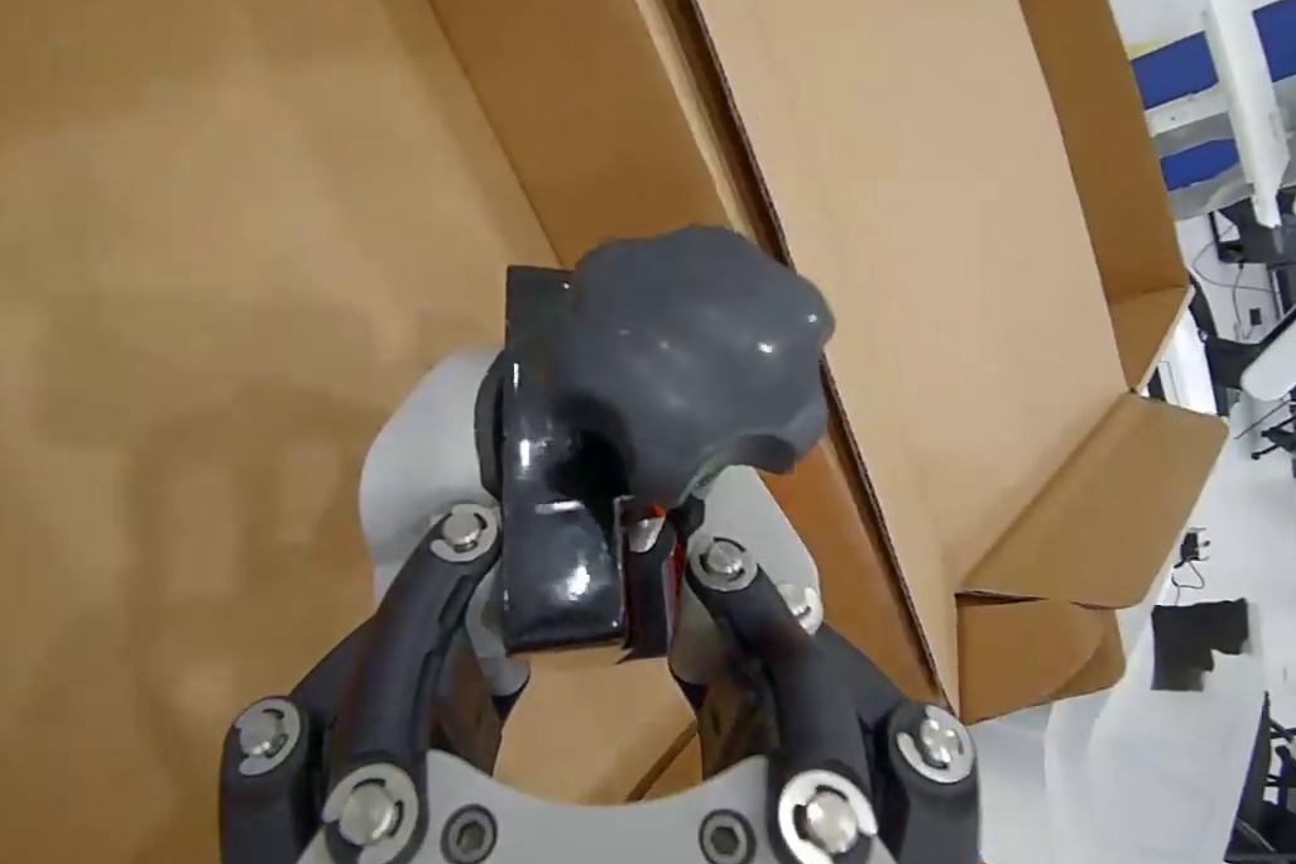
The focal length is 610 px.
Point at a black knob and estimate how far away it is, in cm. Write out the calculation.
Pixel: (691, 349)
Opposite edges: (556, 357), (820, 378)
Apparent span = sqrt((820 - 556)^2 + (378 - 357)^2) = 265 px
Real span: about 3.2 cm
Distance = focal length * real span / apparent span = 610 * 3.2 / 265 = 7.4 cm
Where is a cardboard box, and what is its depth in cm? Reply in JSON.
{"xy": [214, 67], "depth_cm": 15.1}
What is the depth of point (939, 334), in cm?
23.2
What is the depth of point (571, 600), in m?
0.085
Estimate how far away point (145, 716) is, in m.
0.131
